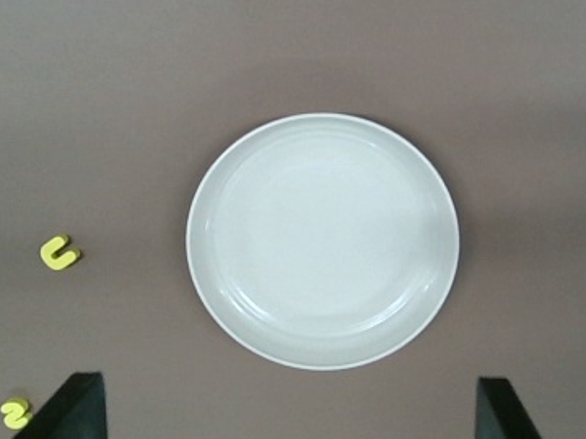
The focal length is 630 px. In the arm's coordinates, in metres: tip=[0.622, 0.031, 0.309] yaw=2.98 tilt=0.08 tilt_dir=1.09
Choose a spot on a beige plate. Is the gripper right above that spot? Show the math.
Beige plate: at (323, 239)
Spot straight below the gripper: (329, 161)
Gap right in the image ≈ -0.006 m
Gap up in the image ≈ -0.061 m
Image right, in the arm's axes = (cos(yaw), sin(yaw)) = (cos(2.98), sin(2.98)) = (-0.987, 0.161)
Image up, in the arm's axes = (-sin(yaw), cos(yaw)) = (-0.161, -0.987)
Move = gap right × image right + gap up × image up = -0.006 × (-0.987, 0.161) + (-0.061) × (-0.161, -0.987) = (0.016, 0.059) m
New position = tip + move = (0.622, 0.031) + (0.016, 0.059) = (0.638, 0.090) m
Length of the move = √(0.016² + 0.059²) = 0.061 m
Lined up (within 0.02 m)? 0.061 ≥ 0.02, so no
